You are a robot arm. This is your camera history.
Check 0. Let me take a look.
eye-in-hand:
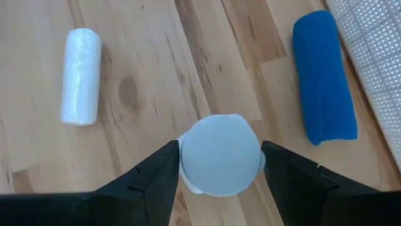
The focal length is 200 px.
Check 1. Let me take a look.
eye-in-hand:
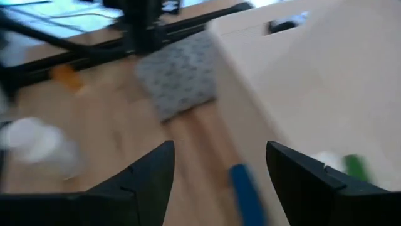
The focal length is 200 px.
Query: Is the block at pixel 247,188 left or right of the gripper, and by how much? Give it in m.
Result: right: 0.064
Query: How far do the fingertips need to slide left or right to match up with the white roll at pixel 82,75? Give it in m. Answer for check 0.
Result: left: 0.107
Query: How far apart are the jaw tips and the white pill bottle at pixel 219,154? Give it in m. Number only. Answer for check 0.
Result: 0.017
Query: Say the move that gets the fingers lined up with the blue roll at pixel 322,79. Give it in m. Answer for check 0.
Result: right: 0.088, then up: 0.025
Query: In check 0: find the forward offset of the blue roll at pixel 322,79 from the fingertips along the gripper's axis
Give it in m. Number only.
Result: 0.069
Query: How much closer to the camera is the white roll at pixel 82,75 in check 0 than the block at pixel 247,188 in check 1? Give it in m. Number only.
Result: 0.177
